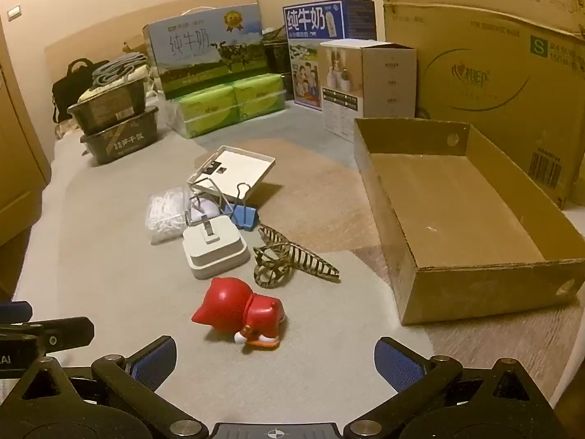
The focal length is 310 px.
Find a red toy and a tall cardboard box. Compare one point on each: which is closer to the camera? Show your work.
Red toy: pixel (231, 308), depth ≈ 24.0 cm
Tall cardboard box: pixel (368, 78), depth ≈ 41.2 cm
Compare the depths: 24.0 < 41.2
Closer to the camera: red toy
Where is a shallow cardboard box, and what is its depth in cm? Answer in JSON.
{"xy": [475, 241], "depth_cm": 30.1}
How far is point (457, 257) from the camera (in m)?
0.290
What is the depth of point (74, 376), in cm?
7.3
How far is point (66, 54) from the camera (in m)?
1.053
